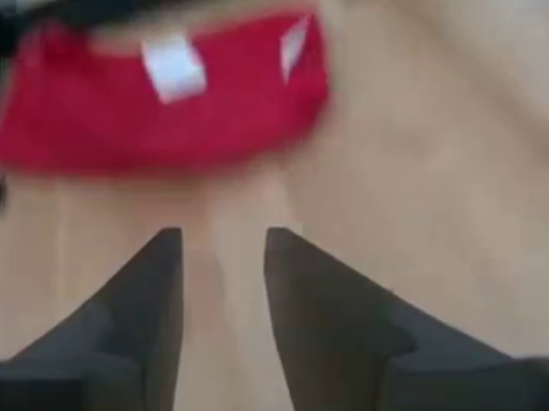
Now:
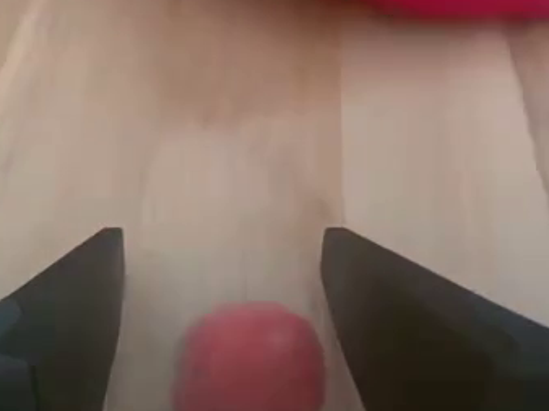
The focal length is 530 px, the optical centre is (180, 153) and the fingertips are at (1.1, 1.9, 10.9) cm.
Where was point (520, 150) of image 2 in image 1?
[287, 214]
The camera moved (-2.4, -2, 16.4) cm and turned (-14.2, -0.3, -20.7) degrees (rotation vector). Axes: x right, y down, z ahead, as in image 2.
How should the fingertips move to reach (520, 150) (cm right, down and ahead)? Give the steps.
Same point in image 1: (287, 214)
Lens distortion: small
Corrected for the turn = (287, 214) rotated by (14.2, 0.3, 20.7) degrees = (284, 119)
Disparity in x = 284 - 520 = -236 px
Pixels from centre = 284 - 180 = 104 px
Depth = (focal length · move right - pixels from centre · move ahead) / disparity = (530 · (-2.4) - 104 · 16.4) / (-236) = (-1272 - 1705.6) / (-236) = -2977.6 / (-236) = 12.6 cm
Right of the camera = (x - centre x) · depth / focal length = (520 - 180) · 12.6 / 530 = 8.1 cm
Down from the camera = (y - centre y) · depth / focal length = (150 - 153) · 12.6 / 530 = -0.1 cm
From the fingertips = (right, down, depth) - fingertips = (8.1, -0.1, 12.6) - (1.1, 1.9, 10.9) = (7.0, -2.0, 1.7) cm
Would the fingertips close on that exact spot? no
